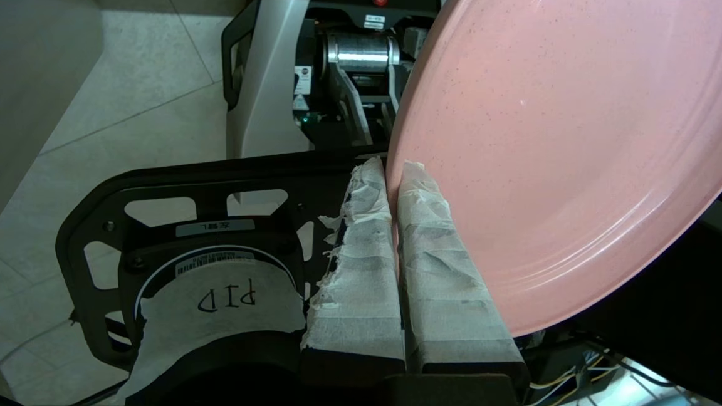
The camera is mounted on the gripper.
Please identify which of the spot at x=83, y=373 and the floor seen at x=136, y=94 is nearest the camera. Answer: the floor seen at x=136, y=94
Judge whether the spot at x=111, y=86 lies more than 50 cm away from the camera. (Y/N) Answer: Y
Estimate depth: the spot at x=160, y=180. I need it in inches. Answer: 8.4 in
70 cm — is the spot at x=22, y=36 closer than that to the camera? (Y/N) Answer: Y
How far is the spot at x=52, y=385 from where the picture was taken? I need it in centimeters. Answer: 139.7 cm
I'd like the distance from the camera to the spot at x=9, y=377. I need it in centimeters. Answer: 131.3 cm
